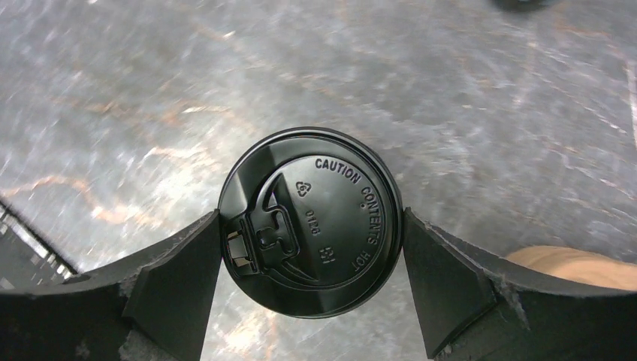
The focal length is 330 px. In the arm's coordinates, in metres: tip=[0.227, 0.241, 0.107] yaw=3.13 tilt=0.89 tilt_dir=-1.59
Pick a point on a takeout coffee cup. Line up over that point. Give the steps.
Takeout coffee cup: at (309, 221)
Where the gripper would land: (313, 218)
Error right in the image ≈ -0.002 m
Error up in the image ≈ 0.000 m
Image right, in the arm's axes = (cos(yaw), sin(yaw)) = (cos(3.13), sin(3.13)) = (-1.000, 0.012)
Image up, in the arm's axes = (-sin(yaw), cos(yaw)) = (-0.012, -1.000)
Move = error right × image right + error up × image up = -0.002 × (-1.000, 0.012) + 0.000 × (-0.012, -1.000) = (0.002, 0.000) m
Target = tip + move = (0.227, 0.241) + (0.002, 0.000) = (0.229, 0.241) m
Distance to move = √(0.002² + 0.000²) = 0.002 m
Lined up before the move (within 0.02 m)? 0.002 < 0.02, so yes
